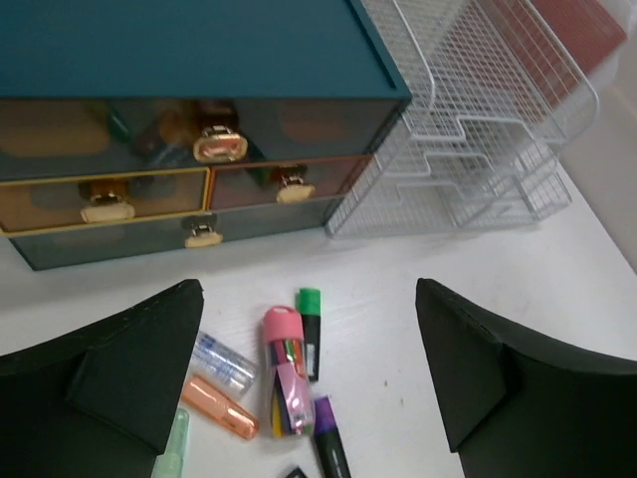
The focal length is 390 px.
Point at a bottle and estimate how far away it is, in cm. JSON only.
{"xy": [291, 403], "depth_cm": 36.6}
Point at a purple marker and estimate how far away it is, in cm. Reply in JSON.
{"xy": [328, 443], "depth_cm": 38.7}
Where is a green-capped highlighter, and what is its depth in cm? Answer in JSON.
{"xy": [175, 452], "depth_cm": 34.5}
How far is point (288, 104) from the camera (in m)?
0.289
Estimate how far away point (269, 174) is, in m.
0.365
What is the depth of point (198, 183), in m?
0.340
